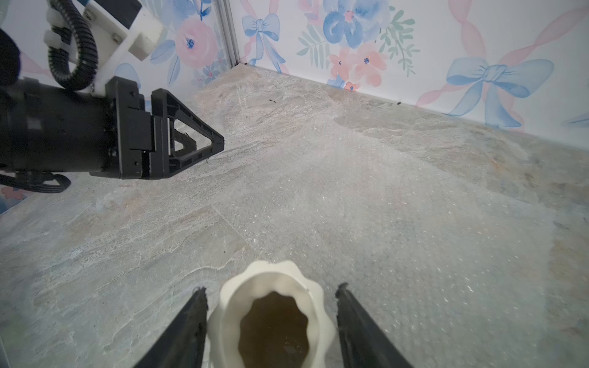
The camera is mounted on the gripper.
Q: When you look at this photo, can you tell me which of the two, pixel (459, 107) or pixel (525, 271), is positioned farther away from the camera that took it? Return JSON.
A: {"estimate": "pixel (459, 107)"}
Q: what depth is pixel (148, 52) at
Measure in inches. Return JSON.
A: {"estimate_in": 7.2}
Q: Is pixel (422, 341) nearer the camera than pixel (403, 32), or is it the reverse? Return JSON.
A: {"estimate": "pixel (422, 341)"}
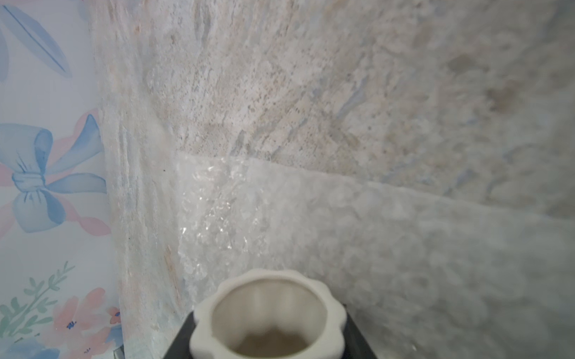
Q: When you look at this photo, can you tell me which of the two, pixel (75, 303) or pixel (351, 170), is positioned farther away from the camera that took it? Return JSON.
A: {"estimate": "pixel (75, 303)"}
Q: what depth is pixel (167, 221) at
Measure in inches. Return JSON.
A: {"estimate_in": 8.3}
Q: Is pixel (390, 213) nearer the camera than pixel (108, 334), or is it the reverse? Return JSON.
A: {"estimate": "pixel (390, 213)"}
